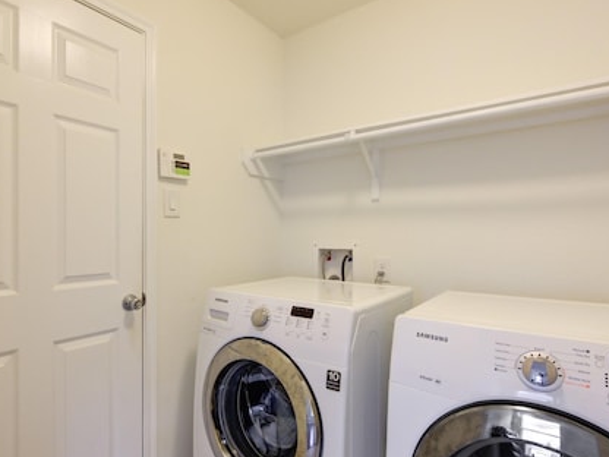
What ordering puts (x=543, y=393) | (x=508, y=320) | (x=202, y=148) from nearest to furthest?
(x=543, y=393)
(x=508, y=320)
(x=202, y=148)

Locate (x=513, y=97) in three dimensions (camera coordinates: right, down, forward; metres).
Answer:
(0.73, -0.47, 1.43)

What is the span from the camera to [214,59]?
1.81 meters

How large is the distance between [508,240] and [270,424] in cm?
122

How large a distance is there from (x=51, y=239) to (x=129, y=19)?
2.99ft

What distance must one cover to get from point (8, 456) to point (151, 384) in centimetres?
51

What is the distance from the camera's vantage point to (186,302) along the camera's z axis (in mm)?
1619

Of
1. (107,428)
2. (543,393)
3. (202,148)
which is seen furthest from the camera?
(202,148)

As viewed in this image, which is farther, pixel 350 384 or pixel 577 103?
pixel 577 103

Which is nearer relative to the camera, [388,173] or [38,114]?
[38,114]

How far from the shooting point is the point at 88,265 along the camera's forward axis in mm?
1248

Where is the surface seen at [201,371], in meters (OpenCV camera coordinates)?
(-0.41, 0.56, 1.38)

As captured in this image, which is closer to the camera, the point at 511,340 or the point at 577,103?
the point at 511,340

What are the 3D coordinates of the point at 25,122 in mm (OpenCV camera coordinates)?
(-899, -340, 1081)

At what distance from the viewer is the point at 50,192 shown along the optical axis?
1.14 m

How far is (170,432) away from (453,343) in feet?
4.19

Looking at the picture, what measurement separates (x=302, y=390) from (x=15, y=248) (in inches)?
39.7

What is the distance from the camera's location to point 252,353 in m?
1.24

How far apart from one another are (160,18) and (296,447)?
177 centimetres

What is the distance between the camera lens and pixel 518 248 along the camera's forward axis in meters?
1.63

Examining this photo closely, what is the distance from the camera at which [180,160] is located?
1597 millimetres

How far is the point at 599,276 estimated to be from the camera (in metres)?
1.50

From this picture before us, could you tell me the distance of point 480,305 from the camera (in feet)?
4.16
